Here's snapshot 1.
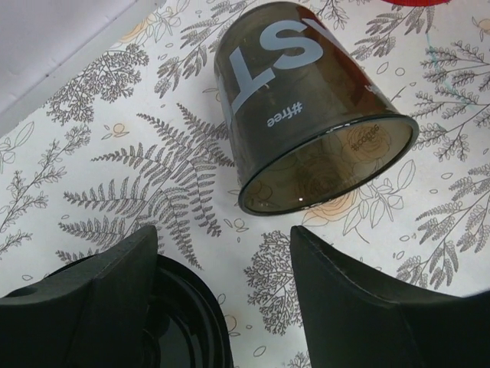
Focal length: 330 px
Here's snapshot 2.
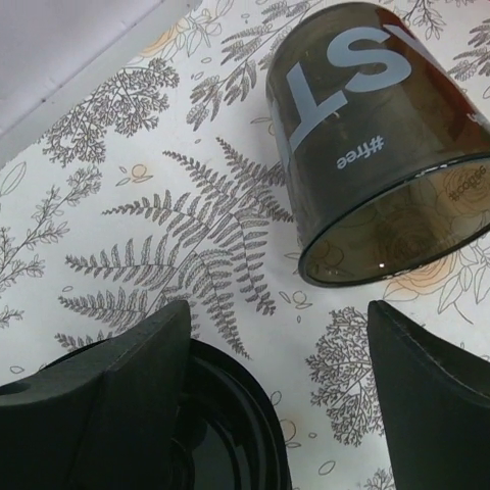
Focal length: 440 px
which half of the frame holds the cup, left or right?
right
